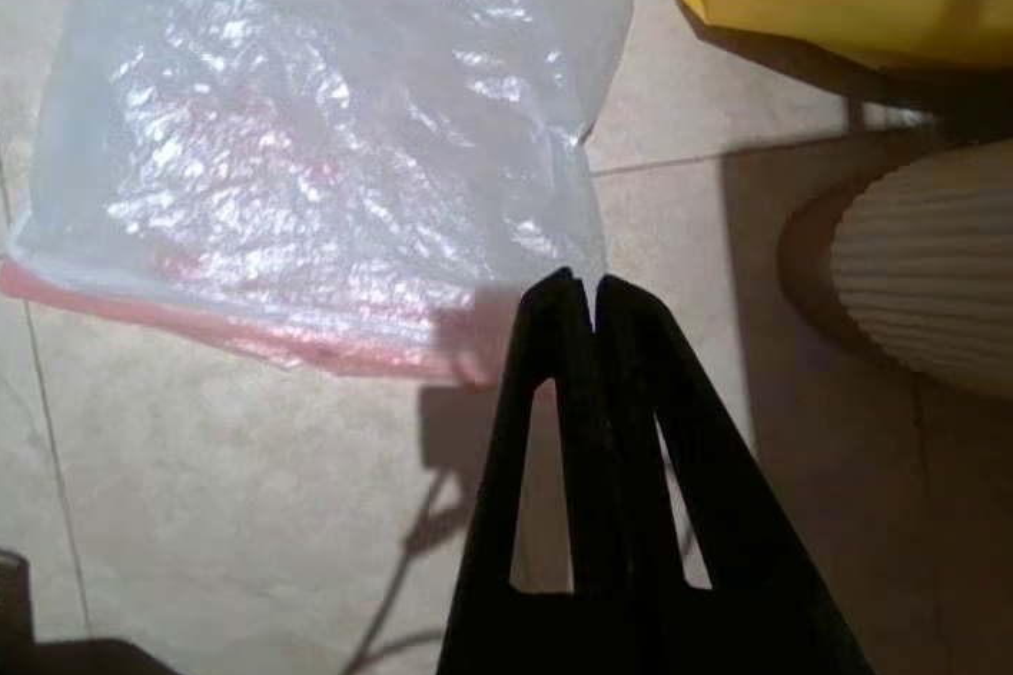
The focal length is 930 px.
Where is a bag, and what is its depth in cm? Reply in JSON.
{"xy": [345, 32], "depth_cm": 54.5}
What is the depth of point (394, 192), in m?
0.58
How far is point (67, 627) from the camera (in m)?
0.63
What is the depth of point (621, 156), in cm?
66.5
